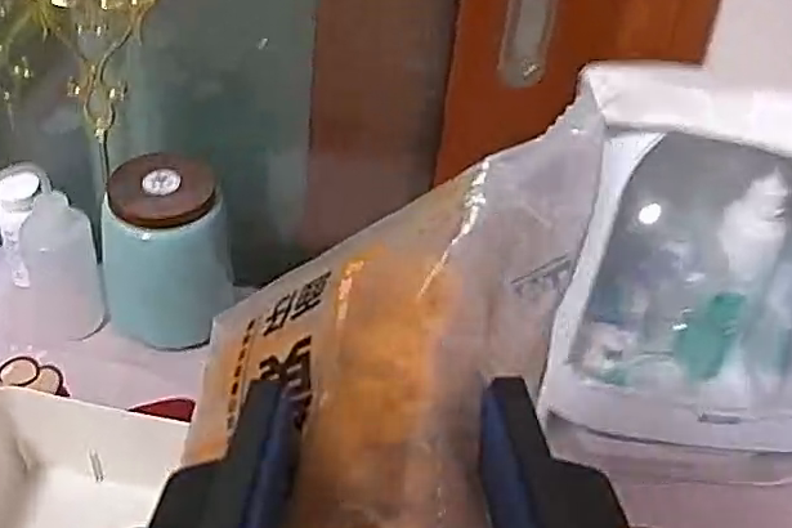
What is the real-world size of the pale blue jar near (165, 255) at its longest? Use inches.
6.4in, roughly.
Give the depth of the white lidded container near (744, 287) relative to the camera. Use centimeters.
Roughly 48.2cm from the viewpoint.
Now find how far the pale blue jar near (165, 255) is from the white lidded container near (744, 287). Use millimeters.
They're about 415mm apart.
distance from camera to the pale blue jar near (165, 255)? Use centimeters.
I'd say 57.6cm.
